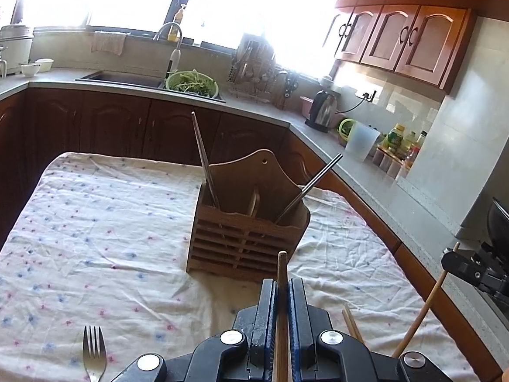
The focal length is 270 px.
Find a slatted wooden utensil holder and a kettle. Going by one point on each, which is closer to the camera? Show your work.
Slatted wooden utensil holder: at (232, 243), depth: about 35.8 cm
Kettle: at (322, 111), depth: about 143.6 cm
Comparison: 35.8 < 143.6
Closer to the camera: slatted wooden utensil holder
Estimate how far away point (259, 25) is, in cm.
160.0
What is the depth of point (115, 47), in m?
1.21
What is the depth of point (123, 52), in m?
1.26
